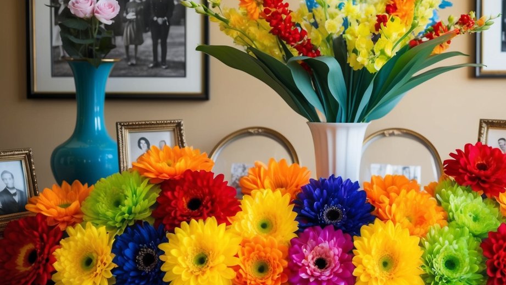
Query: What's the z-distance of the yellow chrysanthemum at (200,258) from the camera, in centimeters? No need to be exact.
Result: 96 centimeters
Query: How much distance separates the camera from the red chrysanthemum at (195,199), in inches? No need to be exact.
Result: 39 inches
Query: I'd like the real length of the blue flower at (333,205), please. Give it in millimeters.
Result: 112 millimeters
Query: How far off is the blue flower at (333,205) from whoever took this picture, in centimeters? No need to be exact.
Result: 101 centimeters
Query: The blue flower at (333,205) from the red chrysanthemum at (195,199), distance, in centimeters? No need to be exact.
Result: 19 centimeters
